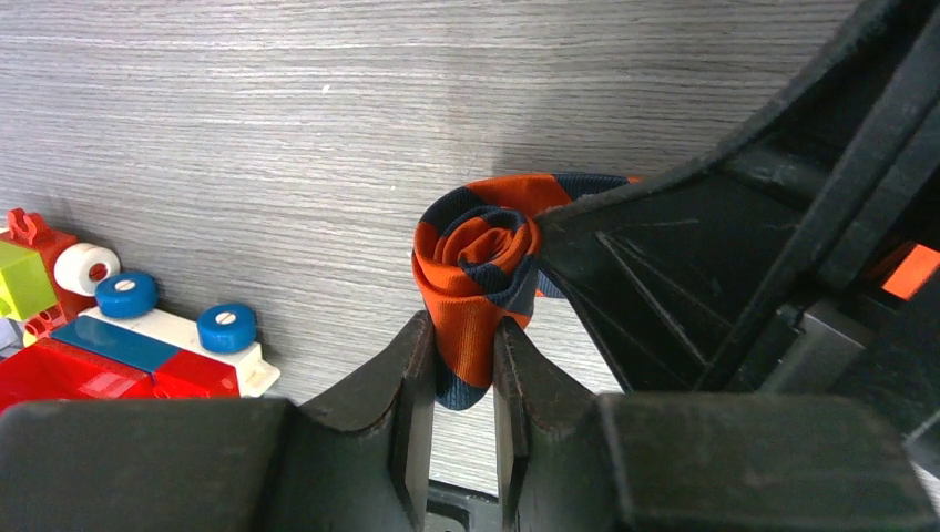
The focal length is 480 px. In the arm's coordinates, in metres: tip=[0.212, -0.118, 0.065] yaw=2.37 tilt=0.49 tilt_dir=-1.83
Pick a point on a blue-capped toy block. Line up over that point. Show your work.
Blue-capped toy block: pixel (92, 335)
Going straight down, the gripper lands at: (461, 326)
Gap right in the image ≈ -0.203 m
Gap up in the image ≈ -0.054 m
Image right, in the arm's axes = (cos(yaw), sin(yaw)) = (cos(2.37), sin(2.37)) = (-0.717, 0.697)
Image up, in the arm's axes = (-sin(yaw), cos(yaw)) = (-0.697, -0.717)
Move = gap right × image right + gap up × image up = -0.203 × (-0.717, 0.697) + (-0.054) × (-0.697, -0.717) = (0.183, -0.103) m
Target = tip + move = (0.212, -0.118) + (0.183, -0.103) = (0.395, -0.221) m
Length of the move = √(0.183² + (-0.103)²) = 0.210 m
Lined up to begin with (within 0.02 m)? 0.210 ≥ 0.02, so no
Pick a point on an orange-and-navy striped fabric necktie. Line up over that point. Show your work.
Orange-and-navy striped fabric necktie: pixel (478, 276)
Going straight down, the gripper lands at: (461, 326)
Gap right in the image ≈ 0.009 m
Gap up in the image ≈ 0.027 m
Image right, in the arm's axes = (cos(yaw), sin(yaw)) = (cos(2.37), sin(2.37)) = (-0.717, 0.697)
Image up, in the arm's axes = (-sin(yaw), cos(yaw)) = (-0.697, -0.717)
Move = gap right × image right + gap up × image up = 0.009 × (-0.717, 0.697) + 0.027 × (-0.697, -0.717) = (-0.025, -0.013) m
Target = tip + move = (0.212, -0.118) + (-0.025, -0.013) = (0.187, -0.131) m
Length of the move = √((-0.025)² + (-0.013)²) = 0.028 m
Lined up to begin with (within 0.02 m)? 0.028 ≥ 0.02, so no
